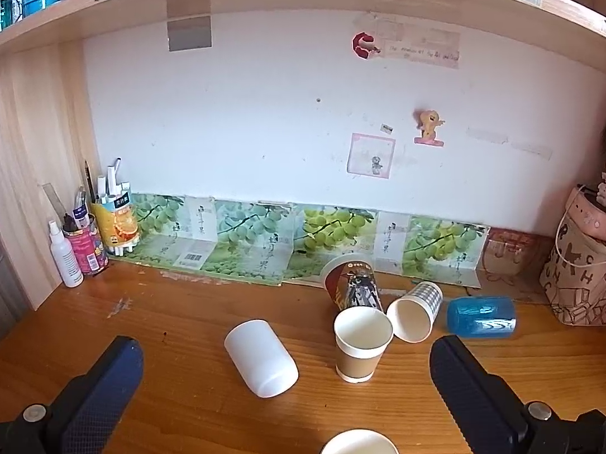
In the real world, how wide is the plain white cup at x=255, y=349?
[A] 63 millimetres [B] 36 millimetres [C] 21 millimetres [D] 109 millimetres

[A]

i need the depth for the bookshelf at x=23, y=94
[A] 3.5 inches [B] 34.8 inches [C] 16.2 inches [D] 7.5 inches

[C]

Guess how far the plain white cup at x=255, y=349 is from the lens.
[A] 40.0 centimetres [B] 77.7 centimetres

[A]

